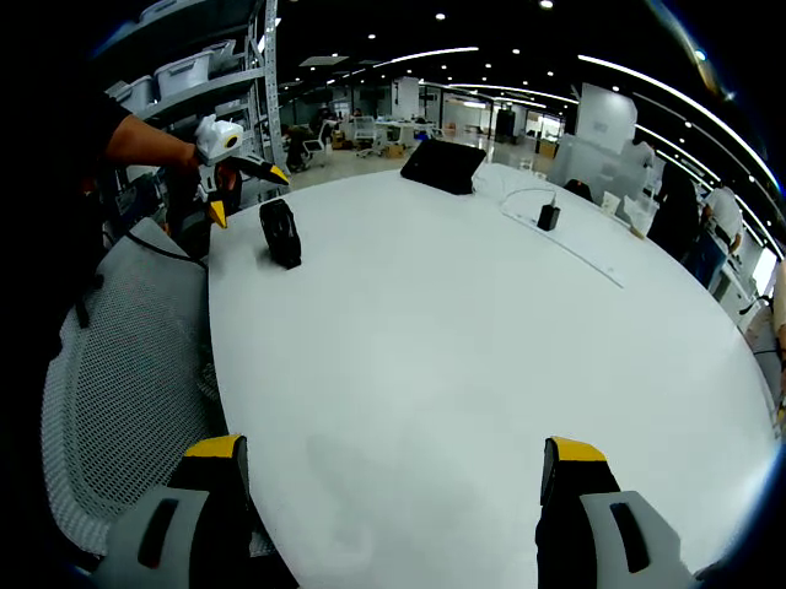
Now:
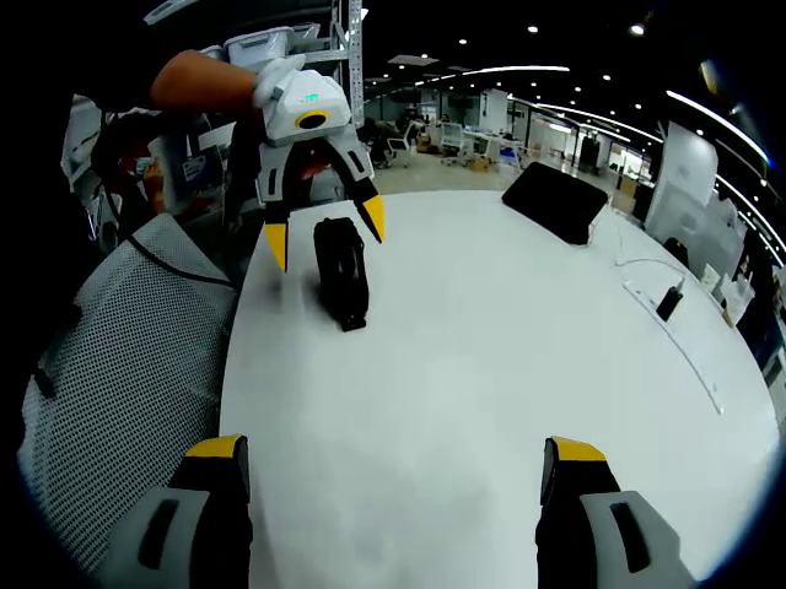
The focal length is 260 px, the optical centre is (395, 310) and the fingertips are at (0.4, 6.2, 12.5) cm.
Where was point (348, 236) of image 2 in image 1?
[282, 208]
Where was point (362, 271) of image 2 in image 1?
[295, 231]
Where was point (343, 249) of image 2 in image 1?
[282, 217]
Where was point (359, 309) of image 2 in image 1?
[295, 255]
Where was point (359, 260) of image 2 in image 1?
[291, 223]
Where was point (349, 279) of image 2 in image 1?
[286, 237]
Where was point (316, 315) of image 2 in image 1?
[266, 266]
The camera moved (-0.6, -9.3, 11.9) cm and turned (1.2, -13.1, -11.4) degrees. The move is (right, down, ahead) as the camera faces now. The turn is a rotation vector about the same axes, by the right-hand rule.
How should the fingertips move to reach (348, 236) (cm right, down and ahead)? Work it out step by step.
In image 1: (282, 208)
Lens distortion: too large to triangulate
Depth ≈ 25.5 cm
Right of the camera ≈ -4.8 cm
Down from the camera ≈ -7.6 cm
From the fingertips = (right, down, depth) − fingertips = (-4.8, -7.6, 25.5) − (0.4, 6.2, 12.5) = (-5.2, -13.8, 13.0) cm
Would closing now pinch that exact spot? no
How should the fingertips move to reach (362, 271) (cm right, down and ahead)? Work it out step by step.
In image 1: (295, 231)
Lens distortion: too large to triangulate
Depth ≈ 24.8 cm
Right of the camera = (x − centre x) × depth / focal length = (362 − 395) × 24.8 / 260 = -3.1 cm
Down from the camera = (y − centre y) × depth / focal length = (271 − 310) × 24.8 / 260 = -3.7 cm
From the fingertips = (right, down, depth) − fingertips = (-3.1, -3.7, 24.8) − (0.4, 6.2, 12.5) = (-3.5, -9.9, 12.3) cm
Would closing now pinch that exact spot? no
